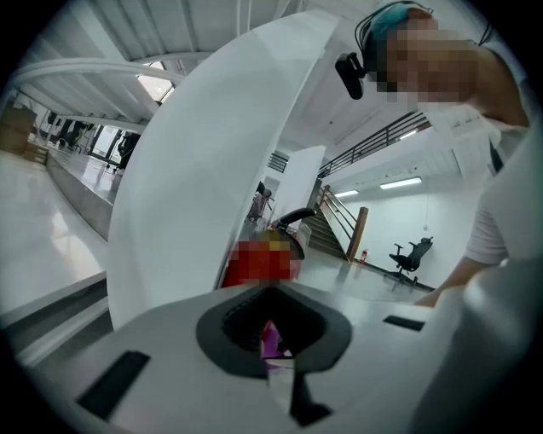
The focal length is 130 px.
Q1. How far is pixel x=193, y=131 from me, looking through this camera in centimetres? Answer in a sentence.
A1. That's 15.2 cm.

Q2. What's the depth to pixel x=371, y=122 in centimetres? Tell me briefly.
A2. Depth: 355.5 cm.

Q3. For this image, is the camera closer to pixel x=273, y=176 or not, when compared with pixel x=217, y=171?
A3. no

